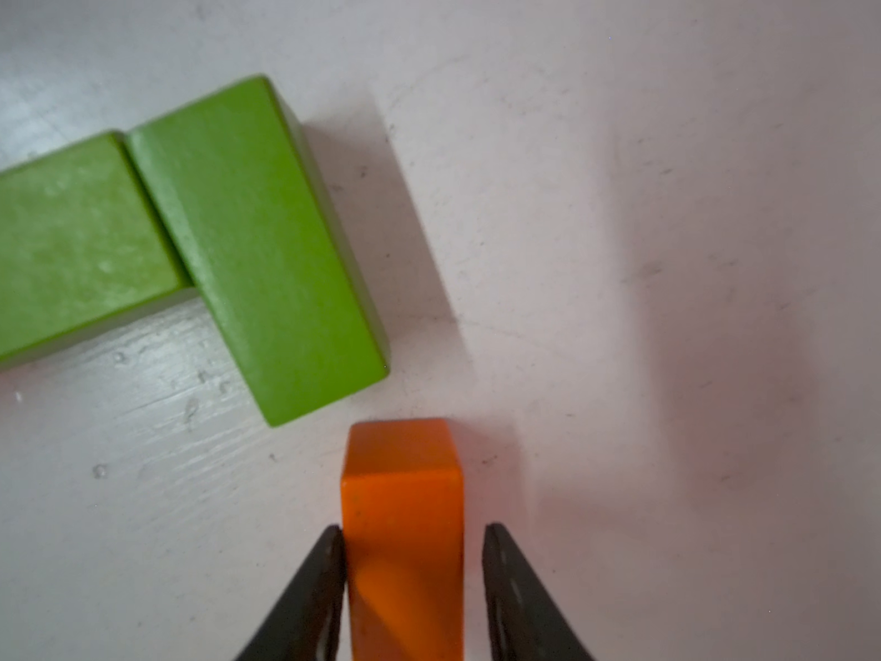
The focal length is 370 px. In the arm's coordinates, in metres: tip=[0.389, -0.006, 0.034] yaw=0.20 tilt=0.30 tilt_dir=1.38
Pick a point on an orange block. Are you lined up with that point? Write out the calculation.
Orange block: at (403, 519)
Going straight down, the gripper lands at: (423, 545)
Error right in the picture ≈ -0.005 m
Error up in the picture ≈ 0.012 m
Picture right, in the arm's axes = (cos(yaw), sin(yaw)) = (cos(0.20), sin(0.20)) = (0.980, 0.199)
Picture up, in the arm's axes = (-sin(yaw), cos(yaw)) = (-0.199, 0.980)
Move = error right * picture right + error up * picture up = -0.005 * (0.980, 0.199) + 0.012 * (-0.199, 0.980) = (-0.007, 0.011) m
Goal = tip + move = (0.389, -0.006) + (-0.007, 0.011) = (0.382, 0.005) m
Distance to move = sqrt((-0.007)^2 + 0.011^2) = 0.013 m
Lined up (within 0.02 m)? 0.013 < 0.02, so yes
